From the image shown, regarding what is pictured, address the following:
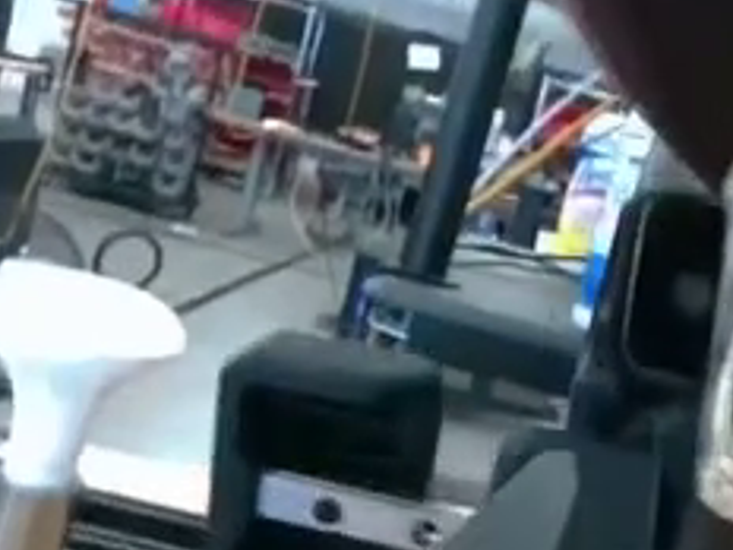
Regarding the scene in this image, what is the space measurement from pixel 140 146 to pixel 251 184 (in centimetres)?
52.2

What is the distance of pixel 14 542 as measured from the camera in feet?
1.748

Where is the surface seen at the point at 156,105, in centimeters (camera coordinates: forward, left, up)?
(519.1, 94.4, 78.8)

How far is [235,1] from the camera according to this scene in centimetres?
514.4

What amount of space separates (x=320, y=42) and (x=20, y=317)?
4.817 meters

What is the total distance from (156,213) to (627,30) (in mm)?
5252

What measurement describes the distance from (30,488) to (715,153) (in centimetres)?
47.8

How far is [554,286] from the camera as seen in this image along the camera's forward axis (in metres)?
1.088

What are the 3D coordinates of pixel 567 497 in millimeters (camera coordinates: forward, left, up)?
(92, -18, -20)

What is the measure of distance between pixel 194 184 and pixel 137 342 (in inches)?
190.14

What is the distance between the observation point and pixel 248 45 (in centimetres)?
517.8

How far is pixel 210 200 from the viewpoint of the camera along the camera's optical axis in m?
5.280

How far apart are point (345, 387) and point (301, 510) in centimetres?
2.6

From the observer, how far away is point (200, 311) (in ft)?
13.554

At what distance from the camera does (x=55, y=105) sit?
5092 millimetres

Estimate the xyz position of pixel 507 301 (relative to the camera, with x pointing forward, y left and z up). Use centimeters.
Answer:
(96.5, -13.3, -2.5)

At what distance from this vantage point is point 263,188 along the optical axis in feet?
17.388

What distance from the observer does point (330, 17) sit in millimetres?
5172
